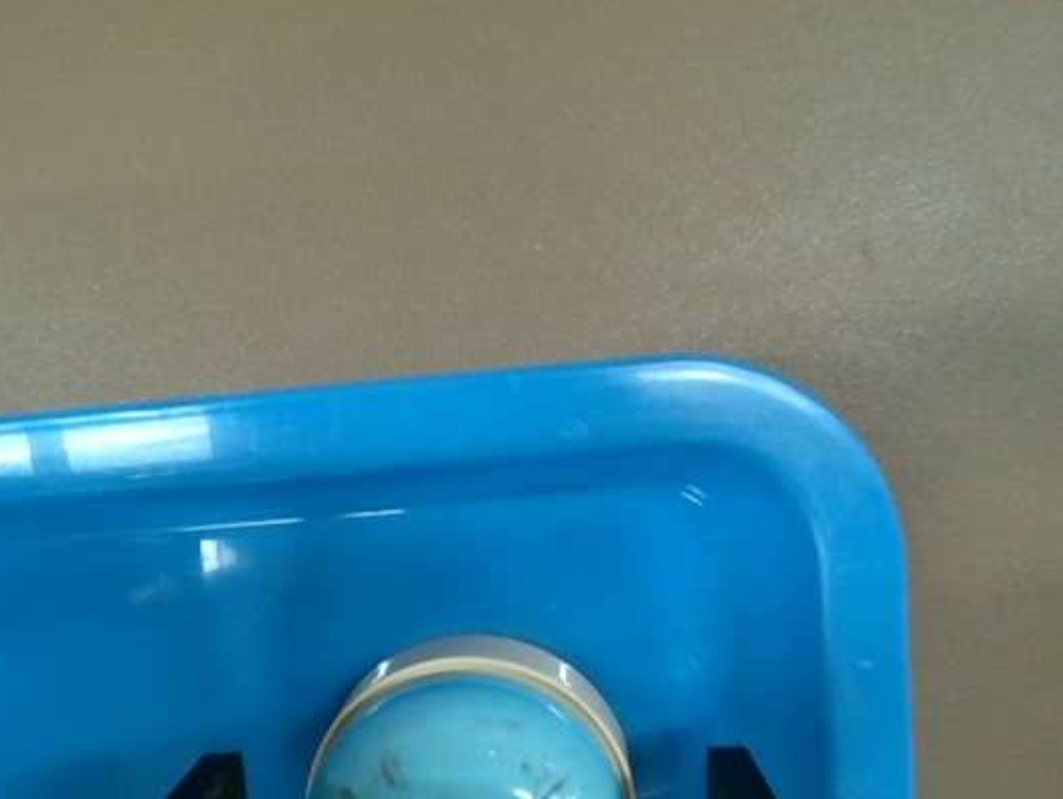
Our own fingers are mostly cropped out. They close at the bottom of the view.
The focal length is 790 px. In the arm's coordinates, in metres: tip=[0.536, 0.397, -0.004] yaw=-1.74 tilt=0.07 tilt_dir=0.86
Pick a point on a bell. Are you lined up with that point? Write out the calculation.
Bell: pixel (469, 795)
Spot straight below the gripper: (476, 763)
Offset right in the picture ≈ 0.003 m
Offset up in the picture ≈ 0.012 m (measured in the arm's xy plane; from this camera angle, the point appears below the landing spot)
Picture right, in the arm's axes = (cos(yaw), sin(yaw)) = (cos(-1.74), sin(-1.74)) = (-0.168, -0.986)
Picture up, in the arm's axes = (-sin(yaw), cos(yaw)) = (0.986, -0.168)
Move = offset right × picture right + offset up × picture up = 0.003 × (-0.168, -0.986) + 0.012 × (0.986, -0.168) = (0.011, -0.005) m
New position = tip + move = (0.536, 0.397) + (0.011, -0.005) = (0.547, 0.392) m
Length of the move = √(0.011² + (-0.005)²) = 0.012 m
Lined up (within 0.02 m)? 0.012 < 0.02, so yes
